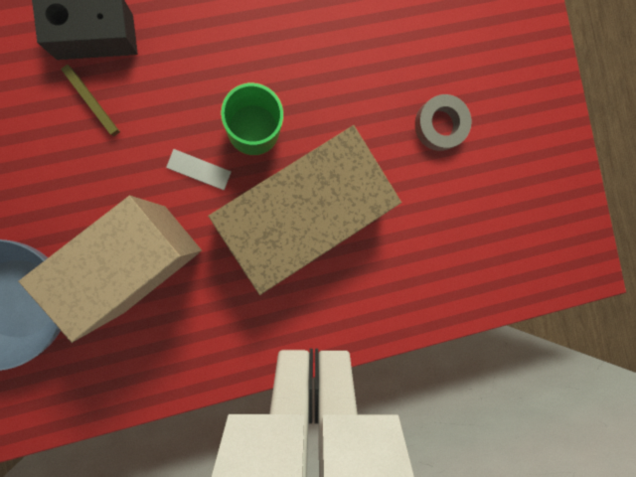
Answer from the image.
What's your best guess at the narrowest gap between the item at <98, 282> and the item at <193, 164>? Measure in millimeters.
38
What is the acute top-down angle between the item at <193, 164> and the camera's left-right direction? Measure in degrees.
21
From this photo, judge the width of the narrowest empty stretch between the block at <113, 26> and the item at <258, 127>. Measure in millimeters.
112
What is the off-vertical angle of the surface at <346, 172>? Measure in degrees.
90
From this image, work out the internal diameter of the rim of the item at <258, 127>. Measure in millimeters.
52
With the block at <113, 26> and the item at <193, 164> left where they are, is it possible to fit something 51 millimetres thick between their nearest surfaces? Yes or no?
yes
